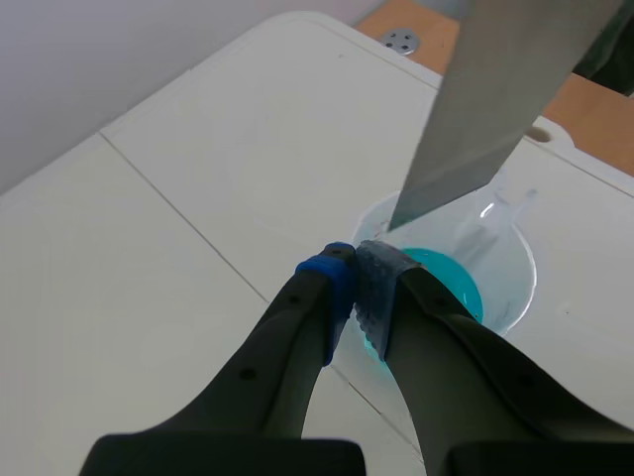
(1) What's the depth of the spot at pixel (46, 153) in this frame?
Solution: Roughly 51 cm.
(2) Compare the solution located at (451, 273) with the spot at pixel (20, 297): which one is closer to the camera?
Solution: The solution located at (451, 273).
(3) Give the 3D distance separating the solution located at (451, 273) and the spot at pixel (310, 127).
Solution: Roughly 19 cm.
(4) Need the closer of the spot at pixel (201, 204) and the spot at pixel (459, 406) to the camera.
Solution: The spot at pixel (459, 406).
